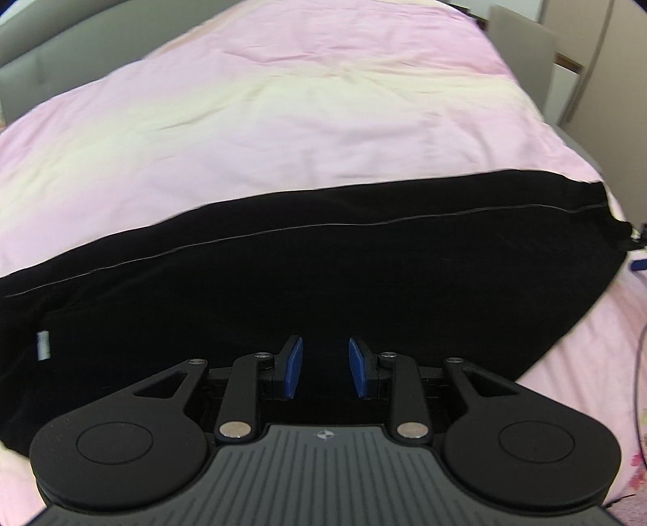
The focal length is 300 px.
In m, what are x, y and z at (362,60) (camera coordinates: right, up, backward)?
(0.082, 0.479, -0.548)

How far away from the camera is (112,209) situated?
1.075 feet

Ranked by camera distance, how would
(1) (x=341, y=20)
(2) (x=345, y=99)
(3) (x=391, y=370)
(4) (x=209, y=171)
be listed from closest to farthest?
(3) (x=391, y=370)
(4) (x=209, y=171)
(2) (x=345, y=99)
(1) (x=341, y=20)

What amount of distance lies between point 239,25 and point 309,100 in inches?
17.74

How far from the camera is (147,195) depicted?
34.0 cm

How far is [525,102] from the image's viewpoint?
0.455 meters

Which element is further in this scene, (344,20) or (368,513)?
(344,20)

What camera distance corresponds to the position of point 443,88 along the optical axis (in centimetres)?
49.6

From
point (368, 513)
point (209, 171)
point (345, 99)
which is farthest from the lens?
point (345, 99)

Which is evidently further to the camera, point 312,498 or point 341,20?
point 341,20

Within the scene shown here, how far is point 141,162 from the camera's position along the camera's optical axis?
1.224ft

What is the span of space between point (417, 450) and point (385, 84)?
0.624m

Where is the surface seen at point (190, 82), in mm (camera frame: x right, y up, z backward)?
(-292, 407, -498)

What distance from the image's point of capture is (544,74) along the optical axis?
0.810 m

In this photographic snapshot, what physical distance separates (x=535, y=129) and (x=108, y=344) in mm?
742

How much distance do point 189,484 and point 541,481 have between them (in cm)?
6.9

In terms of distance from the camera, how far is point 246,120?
421 millimetres

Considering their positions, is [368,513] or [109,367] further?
[109,367]

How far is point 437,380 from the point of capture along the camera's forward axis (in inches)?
3.59

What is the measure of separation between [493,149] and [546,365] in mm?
343

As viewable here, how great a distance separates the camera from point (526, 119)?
1.438 feet

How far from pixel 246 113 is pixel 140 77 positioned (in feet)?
1.329

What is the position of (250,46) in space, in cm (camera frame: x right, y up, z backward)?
(-18.8, 55.8, -56.7)
